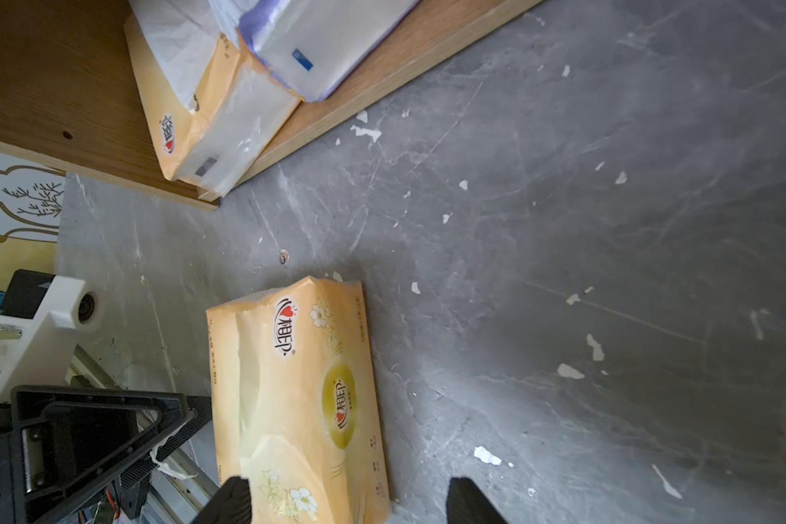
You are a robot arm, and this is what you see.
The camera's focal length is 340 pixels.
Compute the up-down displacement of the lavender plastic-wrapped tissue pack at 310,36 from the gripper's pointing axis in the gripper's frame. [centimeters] 12.1 centimeters up.
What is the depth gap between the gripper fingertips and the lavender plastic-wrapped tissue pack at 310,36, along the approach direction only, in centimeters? 13.6 centimeters.
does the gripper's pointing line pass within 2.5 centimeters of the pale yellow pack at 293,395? Nope.
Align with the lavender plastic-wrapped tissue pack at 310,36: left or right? Left.
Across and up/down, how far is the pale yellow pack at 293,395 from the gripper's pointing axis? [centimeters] 2.5 centimeters left / 2.6 centimeters down.
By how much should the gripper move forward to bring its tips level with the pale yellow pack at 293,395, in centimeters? 6.8 centimeters.
